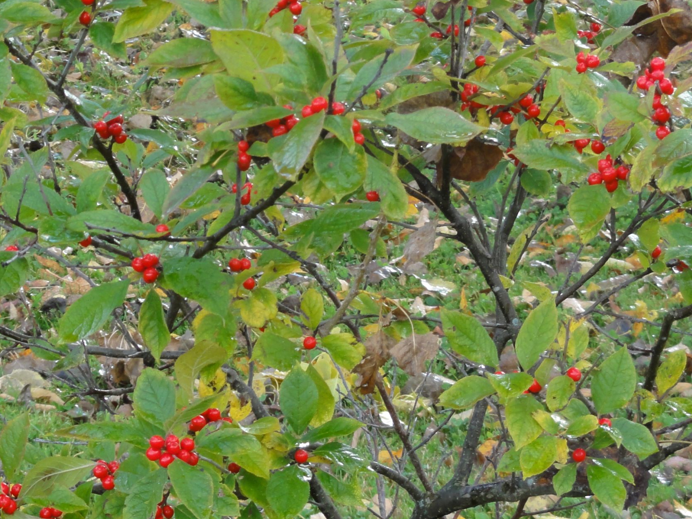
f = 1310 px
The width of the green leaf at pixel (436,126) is 2.5 cm.
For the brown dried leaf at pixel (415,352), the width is 4.3 cm.
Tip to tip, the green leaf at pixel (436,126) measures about 6.1 cm.
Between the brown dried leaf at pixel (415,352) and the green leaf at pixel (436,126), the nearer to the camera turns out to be the green leaf.
